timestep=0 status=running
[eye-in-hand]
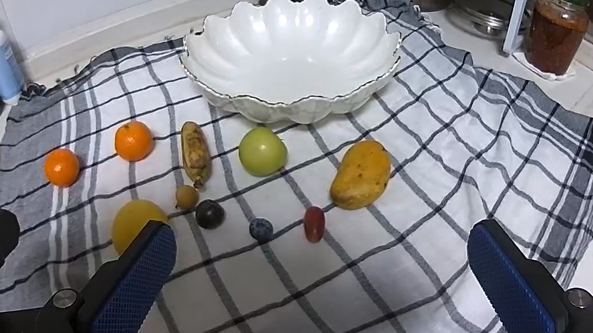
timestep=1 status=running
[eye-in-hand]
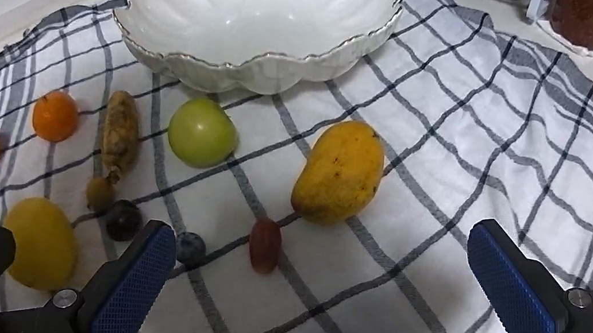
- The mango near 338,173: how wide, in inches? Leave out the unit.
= 1.9
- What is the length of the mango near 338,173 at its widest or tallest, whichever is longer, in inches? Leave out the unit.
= 2.9
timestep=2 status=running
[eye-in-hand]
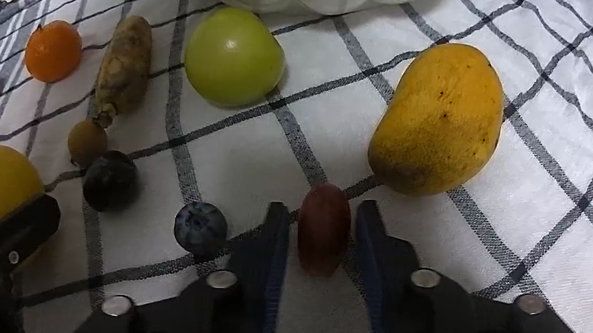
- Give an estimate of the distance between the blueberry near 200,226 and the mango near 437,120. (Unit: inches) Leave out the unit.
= 3.8
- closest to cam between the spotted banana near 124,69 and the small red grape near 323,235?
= small red grape
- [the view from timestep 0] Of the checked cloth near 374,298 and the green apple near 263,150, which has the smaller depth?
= checked cloth
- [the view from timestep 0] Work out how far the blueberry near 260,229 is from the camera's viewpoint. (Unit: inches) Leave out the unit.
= 11.7
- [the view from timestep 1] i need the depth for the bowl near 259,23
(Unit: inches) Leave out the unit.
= 15.3
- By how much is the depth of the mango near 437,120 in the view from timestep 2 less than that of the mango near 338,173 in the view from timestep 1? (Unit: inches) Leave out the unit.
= 3.4
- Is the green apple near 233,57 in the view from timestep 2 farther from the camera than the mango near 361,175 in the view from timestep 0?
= No.
